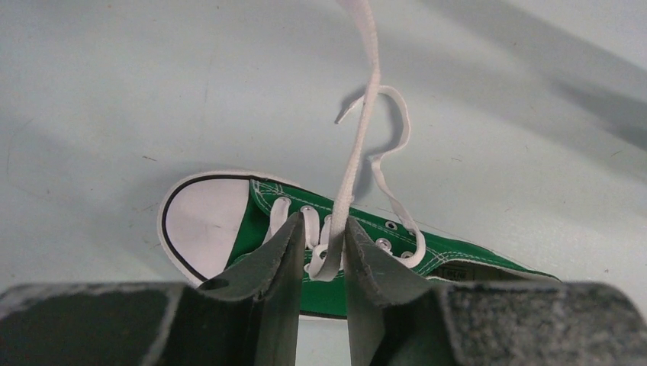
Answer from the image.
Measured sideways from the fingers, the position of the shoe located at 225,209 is 6 cm left.
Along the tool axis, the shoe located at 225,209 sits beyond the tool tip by 4 cm.
